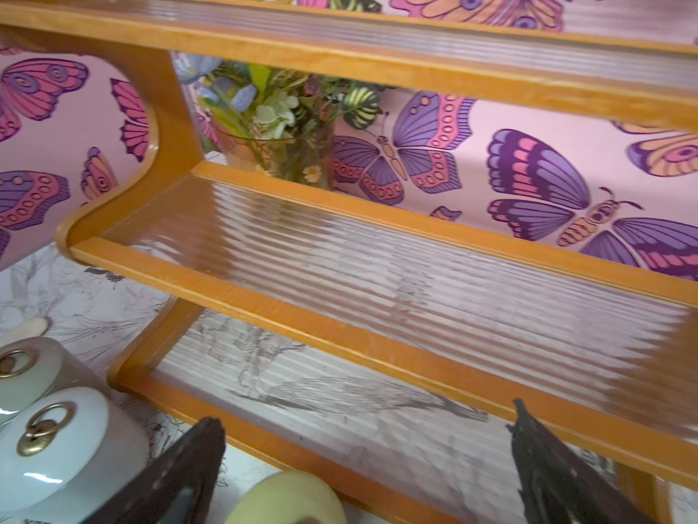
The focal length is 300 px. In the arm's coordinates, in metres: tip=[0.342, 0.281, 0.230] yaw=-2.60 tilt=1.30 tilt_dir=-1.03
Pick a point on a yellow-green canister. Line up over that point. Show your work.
Yellow-green canister: pixel (287, 505)
Going straight down, the gripper lands at: (364, 495)
Gap right in the image ≈ -0.047 m
Gap up in the image ≈ 0.006 m (measured in the arm's xy plane; from this camera angle, the point appears below the landing spot)
Image right, in the arm's axes = (cos(yaw), sin(yaw)) = (cos(-2.60), sin(-2.60)) = (-0.857, -0.516)
Image up, in the arm's axes = (-sin(yaw), cos(yaw)) = (0.516, -0.857)
Move = gap right · image right + gap up · image up = -0.047 · (-0.857, -0.516) + 0.006 · (0.516, -0.857) = (0.043, 0.019) m
Goal = tip + move = (0.342, 0.281) + (0.043, 0.019) = (0.385, 0.300) m
Length of the move = √(0.043² + 0.019²) = 0.047 m
Lined up before the move (within 0.02 m)? 0.047 ≥ 0.02, so no
